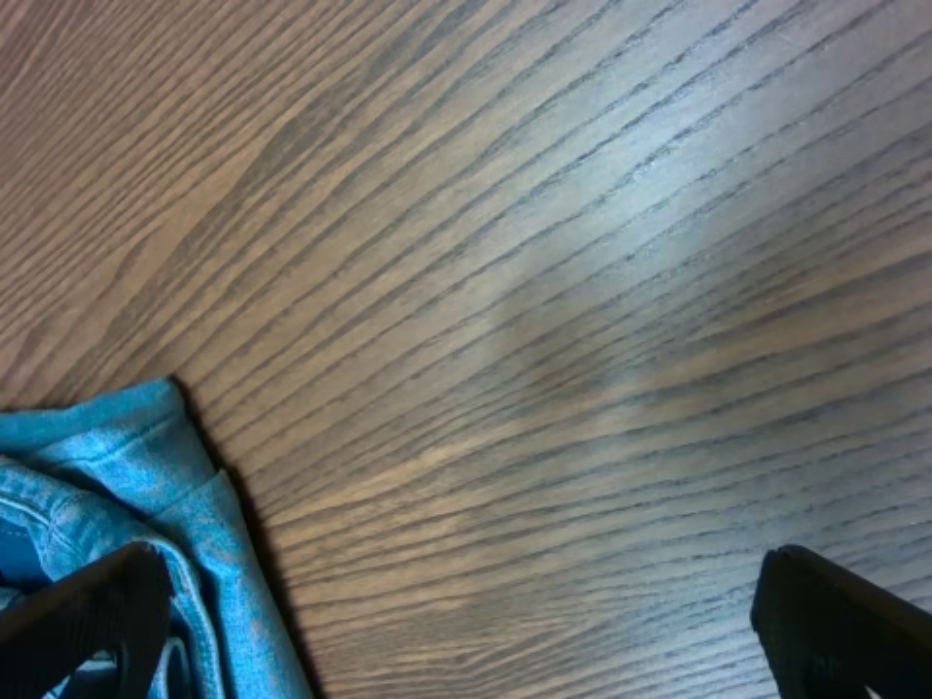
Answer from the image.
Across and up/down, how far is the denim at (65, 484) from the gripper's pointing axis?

Left by 156 millimeters, then down by 80 millimeters

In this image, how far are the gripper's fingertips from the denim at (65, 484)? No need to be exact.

About 217 millimeters

